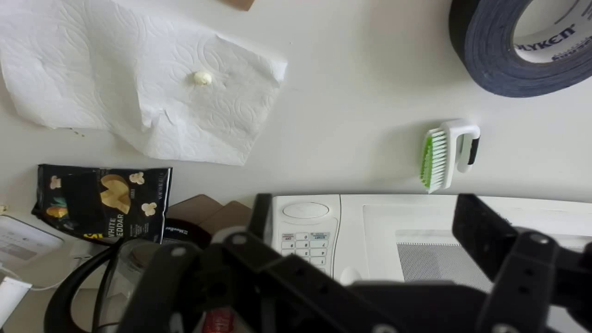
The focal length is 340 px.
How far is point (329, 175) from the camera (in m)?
0.483
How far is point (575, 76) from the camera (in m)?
0.314
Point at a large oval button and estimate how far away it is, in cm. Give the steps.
Pixel: (306, 210)
Edges: (282, 210), (329, 210)
Apparent size = 329 − 282 = 47 px
True size ≈ 6.5 cm
Depth = focal length × true size / apparent size = 340 × 6.5 / 47 = 47.0 cm
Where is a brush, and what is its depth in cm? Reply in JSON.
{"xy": [441, 155], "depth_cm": 41.5}
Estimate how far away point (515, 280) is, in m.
0.088
